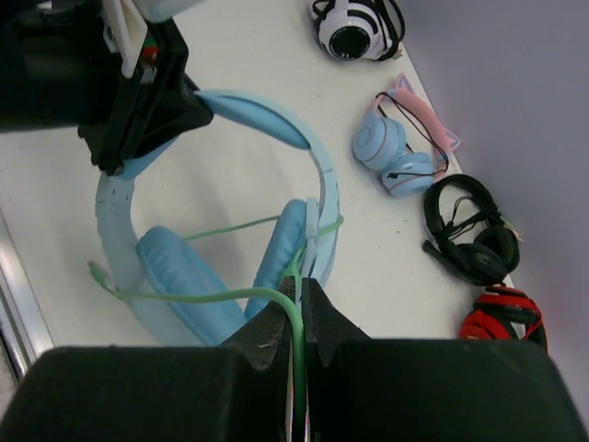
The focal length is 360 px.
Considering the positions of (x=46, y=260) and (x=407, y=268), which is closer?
(x=46, y=260)

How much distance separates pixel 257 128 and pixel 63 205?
0.279 m

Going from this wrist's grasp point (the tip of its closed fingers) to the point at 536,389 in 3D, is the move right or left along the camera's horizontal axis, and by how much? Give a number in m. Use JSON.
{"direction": "right", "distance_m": 0.022}

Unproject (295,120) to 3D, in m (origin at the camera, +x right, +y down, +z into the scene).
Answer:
(-0.002, -0.078, 0.273)

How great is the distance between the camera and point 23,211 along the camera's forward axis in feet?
1.290

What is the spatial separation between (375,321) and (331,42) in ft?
1.445

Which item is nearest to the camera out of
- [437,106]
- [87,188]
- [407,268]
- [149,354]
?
[149,354]

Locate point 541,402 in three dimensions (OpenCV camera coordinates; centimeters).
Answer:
(2.1, 1.5, 3.0)

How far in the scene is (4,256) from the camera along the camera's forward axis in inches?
14.86

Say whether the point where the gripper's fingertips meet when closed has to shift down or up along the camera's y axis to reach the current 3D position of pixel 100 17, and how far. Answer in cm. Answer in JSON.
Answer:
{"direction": "up", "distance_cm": 11.5}

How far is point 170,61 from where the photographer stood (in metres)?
0.171

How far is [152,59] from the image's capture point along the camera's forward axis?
0.163 meters

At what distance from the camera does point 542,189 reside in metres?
0.581

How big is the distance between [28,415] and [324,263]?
0.752 feet

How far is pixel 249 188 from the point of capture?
50.8 cm

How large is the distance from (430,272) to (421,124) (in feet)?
0.872

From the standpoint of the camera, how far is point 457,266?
0.590 m

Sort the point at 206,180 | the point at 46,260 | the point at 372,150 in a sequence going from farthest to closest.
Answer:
the point at 372,150 → the point at 206,180 → the point at 46,260

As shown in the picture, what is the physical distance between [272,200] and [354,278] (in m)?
0.170

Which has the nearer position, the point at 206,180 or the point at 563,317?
the point at 206,180

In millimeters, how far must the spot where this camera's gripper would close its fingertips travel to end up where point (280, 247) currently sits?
110

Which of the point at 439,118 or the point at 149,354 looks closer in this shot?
the point at 149,354

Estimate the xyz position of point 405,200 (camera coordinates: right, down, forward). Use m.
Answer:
(0.182, -0.040, 0.618)

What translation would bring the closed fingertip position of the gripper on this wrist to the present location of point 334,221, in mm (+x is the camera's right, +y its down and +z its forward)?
(28, -25, 121)

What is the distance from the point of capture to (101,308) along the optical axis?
40.3 centimetres

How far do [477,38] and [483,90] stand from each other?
0.274ft

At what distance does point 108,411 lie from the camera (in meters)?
0.030
